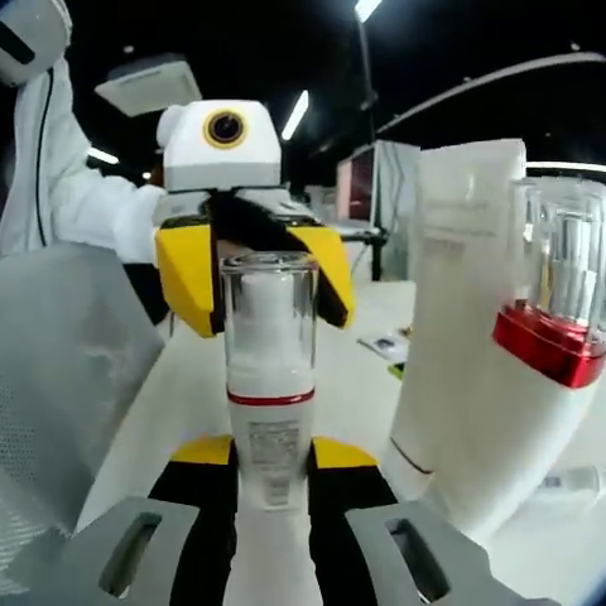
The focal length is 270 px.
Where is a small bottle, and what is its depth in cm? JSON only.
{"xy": [268, 287], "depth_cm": 7.3}
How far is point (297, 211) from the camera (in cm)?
12.7
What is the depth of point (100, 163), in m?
3.153
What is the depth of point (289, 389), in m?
0.079
